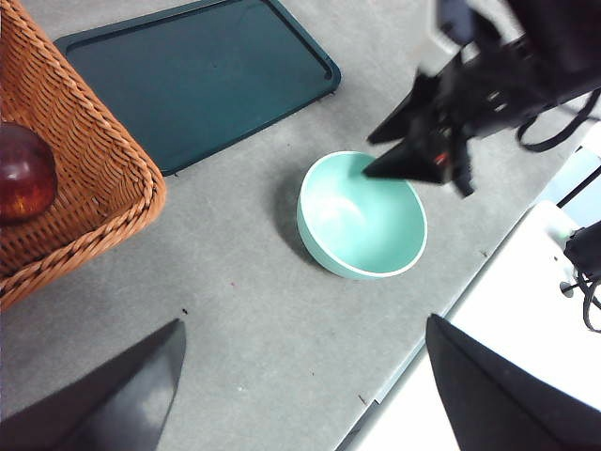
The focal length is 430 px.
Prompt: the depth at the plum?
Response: 10.6 in

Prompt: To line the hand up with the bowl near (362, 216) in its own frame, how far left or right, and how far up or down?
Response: right 2.1 in, then down 2.8 in

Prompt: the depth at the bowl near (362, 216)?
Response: 16.9 in

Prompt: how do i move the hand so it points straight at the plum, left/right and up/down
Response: left 7.1 in, then up 0.3 in

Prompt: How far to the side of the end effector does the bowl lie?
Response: right 2.1 in

